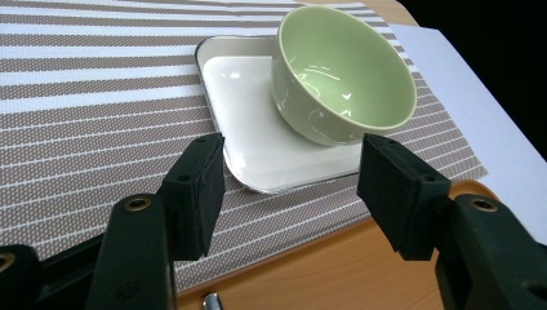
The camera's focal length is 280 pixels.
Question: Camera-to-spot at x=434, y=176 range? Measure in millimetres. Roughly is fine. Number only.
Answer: 76

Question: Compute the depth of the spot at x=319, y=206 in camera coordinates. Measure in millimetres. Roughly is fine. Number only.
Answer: 223

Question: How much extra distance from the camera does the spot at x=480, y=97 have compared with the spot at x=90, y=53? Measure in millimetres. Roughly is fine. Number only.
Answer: 190

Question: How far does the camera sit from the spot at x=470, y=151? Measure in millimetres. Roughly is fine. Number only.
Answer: 328

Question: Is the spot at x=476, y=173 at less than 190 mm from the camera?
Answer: No

